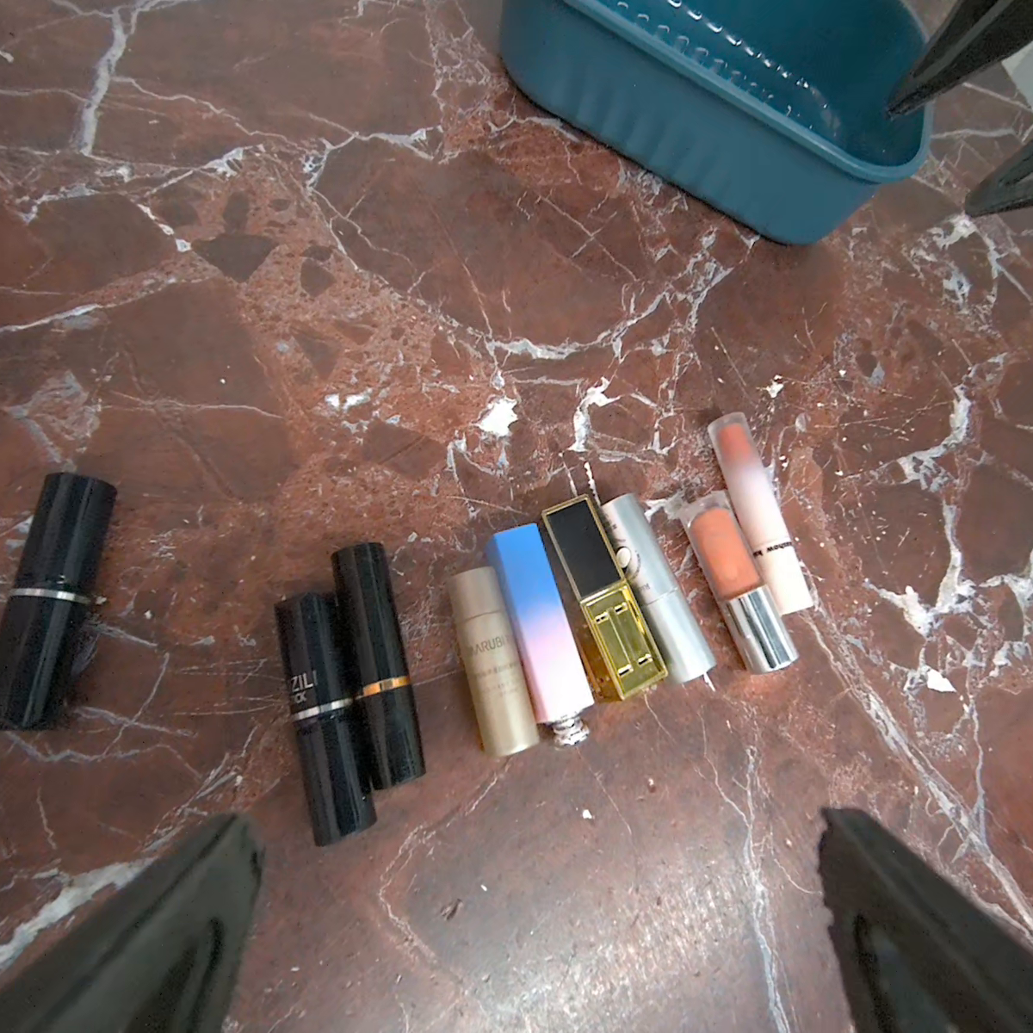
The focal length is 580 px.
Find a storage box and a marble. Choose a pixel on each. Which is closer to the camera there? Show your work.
Storage box: pixel (696, 124), depth: about 29.5 cm
Marble: pixel (249, 267), depth: about 24.9 cm
Compare the depths: 24.9 < 29.5
Closer: marble
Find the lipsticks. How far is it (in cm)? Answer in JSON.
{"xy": [538, 619], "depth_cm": 22.1}
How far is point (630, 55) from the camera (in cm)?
27.7
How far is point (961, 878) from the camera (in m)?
0.259
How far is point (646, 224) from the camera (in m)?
0.325
